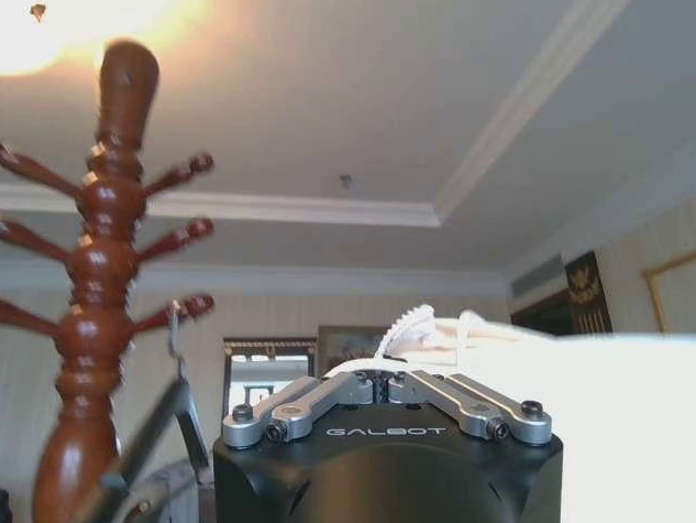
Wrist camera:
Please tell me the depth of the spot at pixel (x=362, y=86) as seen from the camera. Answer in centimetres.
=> 192 cm
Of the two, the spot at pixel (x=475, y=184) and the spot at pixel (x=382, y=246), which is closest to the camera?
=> the spot at pixel (x=475, y=184)
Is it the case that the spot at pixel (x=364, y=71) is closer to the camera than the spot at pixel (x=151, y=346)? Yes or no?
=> yes
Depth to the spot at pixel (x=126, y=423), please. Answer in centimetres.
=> 317 cm
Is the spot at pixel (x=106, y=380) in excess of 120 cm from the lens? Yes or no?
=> no
